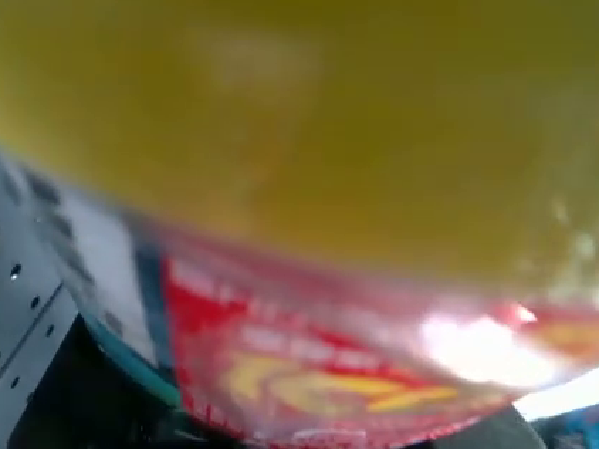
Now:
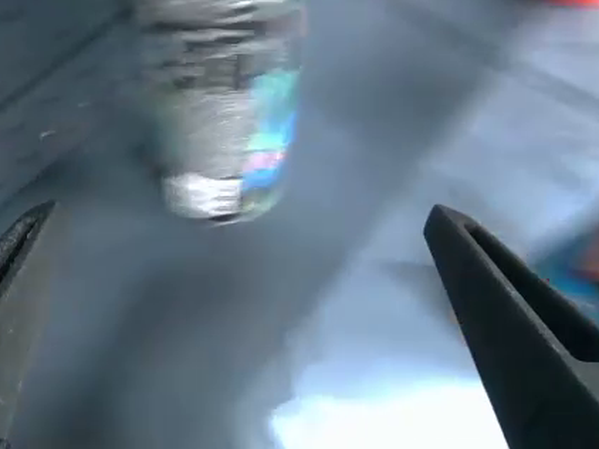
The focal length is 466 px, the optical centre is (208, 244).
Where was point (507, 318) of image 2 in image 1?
on the gripper
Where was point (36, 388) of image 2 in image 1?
out of view
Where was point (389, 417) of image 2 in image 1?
out of view
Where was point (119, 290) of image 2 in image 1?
out of view
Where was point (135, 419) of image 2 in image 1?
out of view
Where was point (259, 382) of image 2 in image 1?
out of view
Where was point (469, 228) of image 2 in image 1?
on the gripper
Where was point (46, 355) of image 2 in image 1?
out of view
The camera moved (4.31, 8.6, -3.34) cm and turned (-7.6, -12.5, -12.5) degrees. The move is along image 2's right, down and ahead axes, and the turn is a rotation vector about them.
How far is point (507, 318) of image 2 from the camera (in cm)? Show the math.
Match in image 1: it moves with the camera, so can't triangulate
Estimated depth ≈ 8.9 cm
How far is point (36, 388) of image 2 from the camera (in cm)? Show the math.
Match in image 1: out of view, so can't triangulate
Estimated depth ≈ 21.2 cm
